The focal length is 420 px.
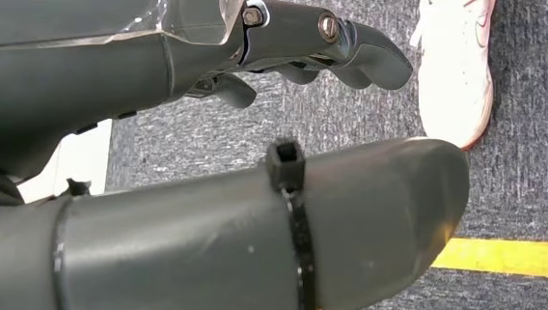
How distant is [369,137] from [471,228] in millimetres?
220

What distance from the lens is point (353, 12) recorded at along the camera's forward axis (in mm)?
756

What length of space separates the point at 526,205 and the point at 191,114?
70.8 cm

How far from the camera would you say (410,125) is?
0.654m

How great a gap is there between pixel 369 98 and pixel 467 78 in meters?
0.188

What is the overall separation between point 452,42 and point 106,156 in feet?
3.081

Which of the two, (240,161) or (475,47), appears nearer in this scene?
(475,47)

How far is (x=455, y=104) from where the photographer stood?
55.5 cm

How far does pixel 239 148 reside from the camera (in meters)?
0.868

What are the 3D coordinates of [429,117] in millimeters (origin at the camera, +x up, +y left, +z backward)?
(54, -224, -589)

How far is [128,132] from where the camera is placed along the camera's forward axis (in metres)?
1.116

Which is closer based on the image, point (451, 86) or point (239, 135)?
point (451, 86)

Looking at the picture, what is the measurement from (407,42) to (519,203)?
31.0 cm

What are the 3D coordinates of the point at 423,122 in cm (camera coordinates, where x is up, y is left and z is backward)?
(4.9, -22.3, -61.2)

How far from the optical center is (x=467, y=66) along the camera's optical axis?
1.777 feet

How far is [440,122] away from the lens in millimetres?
575

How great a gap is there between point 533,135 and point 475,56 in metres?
0.133

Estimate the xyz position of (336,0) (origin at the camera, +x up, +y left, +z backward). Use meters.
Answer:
(0.287, -0.117, -0.785)

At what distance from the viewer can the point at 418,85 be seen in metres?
0.657

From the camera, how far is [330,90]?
2.489ft
